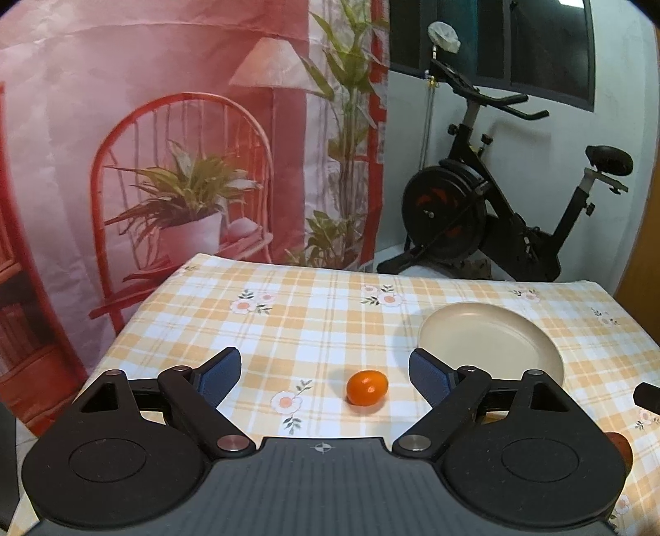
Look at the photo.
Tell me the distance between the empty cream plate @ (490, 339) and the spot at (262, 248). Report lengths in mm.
Approximately 552 mm.
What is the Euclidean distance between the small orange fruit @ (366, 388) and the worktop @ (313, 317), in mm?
Approximately 153 mm.
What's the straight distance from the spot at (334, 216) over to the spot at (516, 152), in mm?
Approximately 1038 mm.
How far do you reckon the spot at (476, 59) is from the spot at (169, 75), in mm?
Approximately 1705 mm.
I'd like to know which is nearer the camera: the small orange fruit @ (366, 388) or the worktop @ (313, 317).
The small orange fruit.
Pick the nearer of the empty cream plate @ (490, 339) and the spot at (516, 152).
The empty cream plate @ (490, 339).
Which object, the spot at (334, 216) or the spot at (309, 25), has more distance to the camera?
The spot at (334, 216).
